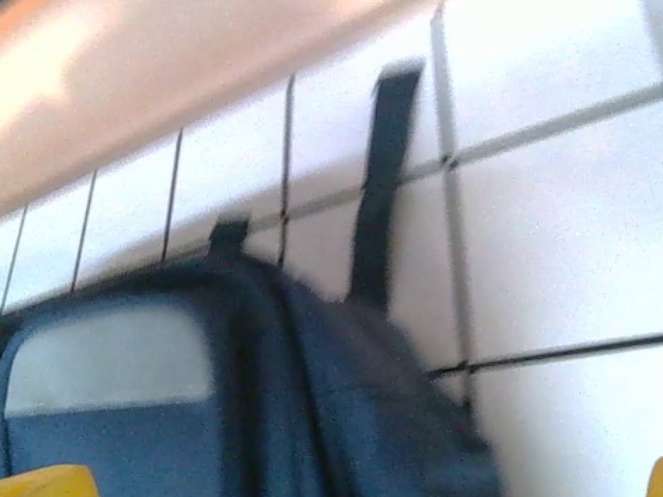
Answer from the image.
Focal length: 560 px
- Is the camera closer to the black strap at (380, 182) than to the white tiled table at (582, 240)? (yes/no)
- no
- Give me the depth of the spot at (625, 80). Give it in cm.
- 23.2 centimeters
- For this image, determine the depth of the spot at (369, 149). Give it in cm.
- 29.7 centimeters
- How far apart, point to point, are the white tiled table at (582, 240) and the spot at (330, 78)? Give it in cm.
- 18.5 centimeters
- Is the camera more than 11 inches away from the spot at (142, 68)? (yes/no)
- yes
